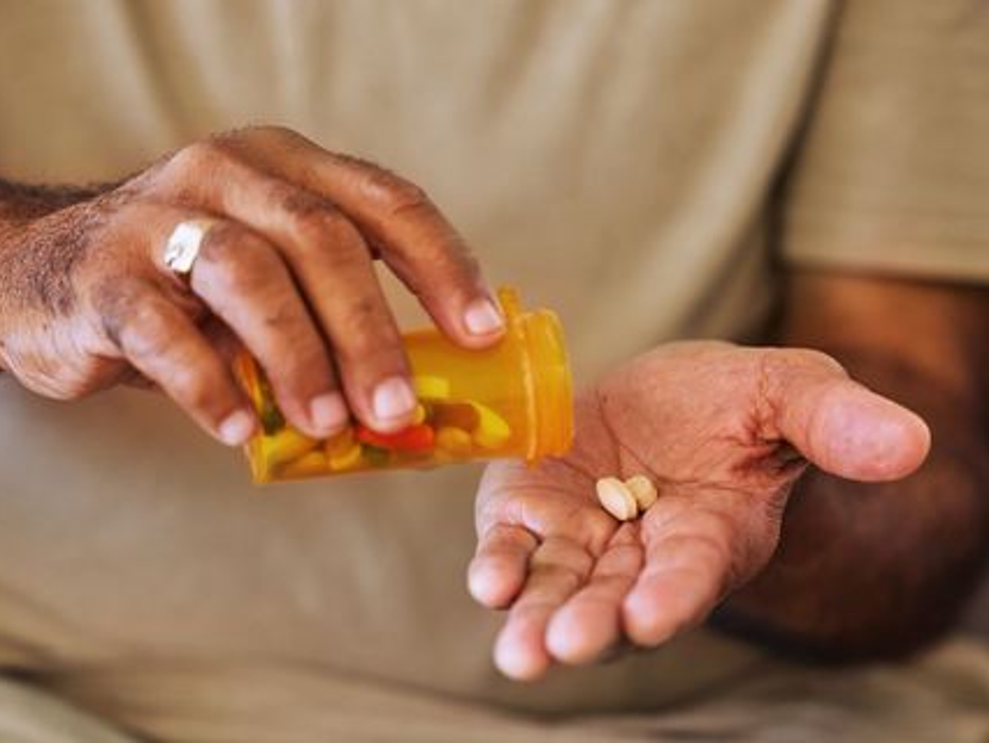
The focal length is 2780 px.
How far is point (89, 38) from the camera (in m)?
0.757
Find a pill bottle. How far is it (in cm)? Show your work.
Pixel: (446, 407)
Endpoints: (247, 453), (569, 374)
Size in the image = sqrt((569 - 247)^2 + (453 - 374)^2) = 332 px
Physical size: about 7.1 cm
Distance = focal length * physical size / size in the image = 2780 * 7.1 / 332 = 59.5 cm
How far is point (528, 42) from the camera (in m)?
0.772
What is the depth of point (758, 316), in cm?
83.0
